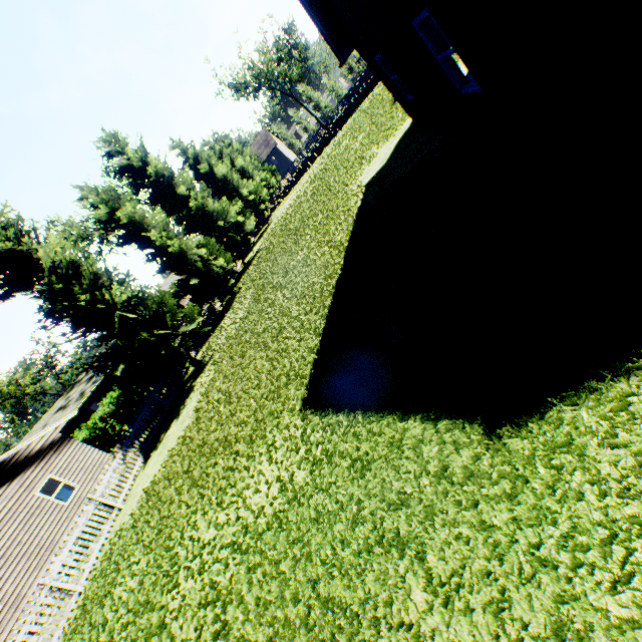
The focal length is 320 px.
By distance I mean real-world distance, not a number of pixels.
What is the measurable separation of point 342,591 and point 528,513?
76.2 inches

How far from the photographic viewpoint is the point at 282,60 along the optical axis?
62.0 meters

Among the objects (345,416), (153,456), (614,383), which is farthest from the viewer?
(153,456)

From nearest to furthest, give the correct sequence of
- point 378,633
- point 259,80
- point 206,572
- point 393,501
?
point 378,633, point 393,501, point 206,572, point 259,80

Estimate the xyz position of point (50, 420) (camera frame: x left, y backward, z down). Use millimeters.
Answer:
(28055, -33312, 10358)

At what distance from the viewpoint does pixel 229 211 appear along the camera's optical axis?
2673 cm

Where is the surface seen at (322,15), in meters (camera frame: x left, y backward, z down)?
(-0.05, -10.12, -9.63)

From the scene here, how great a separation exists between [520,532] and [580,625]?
1.68 feet

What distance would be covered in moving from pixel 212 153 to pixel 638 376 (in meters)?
45.3

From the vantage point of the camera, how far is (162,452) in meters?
12.0

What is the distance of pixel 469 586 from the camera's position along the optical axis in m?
2.39

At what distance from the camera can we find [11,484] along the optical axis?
15.5 m

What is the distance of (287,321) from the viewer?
9328 millimetres

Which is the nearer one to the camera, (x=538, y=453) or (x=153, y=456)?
(x=538, y=453)

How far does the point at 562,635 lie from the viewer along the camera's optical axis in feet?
6.27

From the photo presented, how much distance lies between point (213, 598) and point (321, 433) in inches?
107

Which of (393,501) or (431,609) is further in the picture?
(393,501)

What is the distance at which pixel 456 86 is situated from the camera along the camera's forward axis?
638cm

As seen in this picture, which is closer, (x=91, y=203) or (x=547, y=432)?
(x=547, y=432)

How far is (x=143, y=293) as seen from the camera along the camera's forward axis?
1395 centimetres

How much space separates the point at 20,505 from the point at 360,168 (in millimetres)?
22427

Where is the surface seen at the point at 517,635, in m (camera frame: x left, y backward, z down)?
(-1.24, -2.02, 1.98)

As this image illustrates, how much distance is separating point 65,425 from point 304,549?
2209cm
